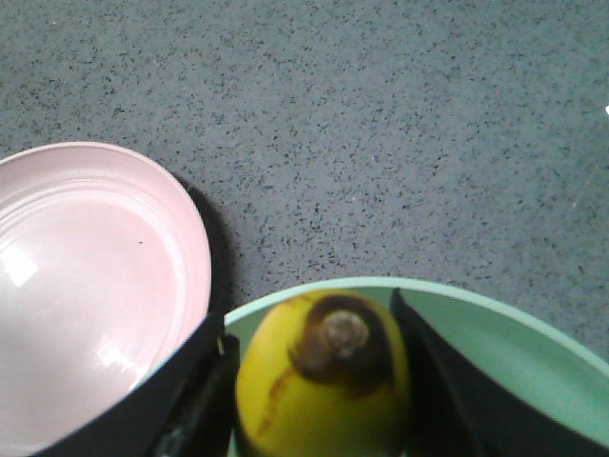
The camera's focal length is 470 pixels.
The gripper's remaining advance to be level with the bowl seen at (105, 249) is 159mm.
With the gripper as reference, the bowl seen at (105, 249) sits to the left.
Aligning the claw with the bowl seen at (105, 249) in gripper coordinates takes 122mm left and 46mm down.
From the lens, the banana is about 77mm away.
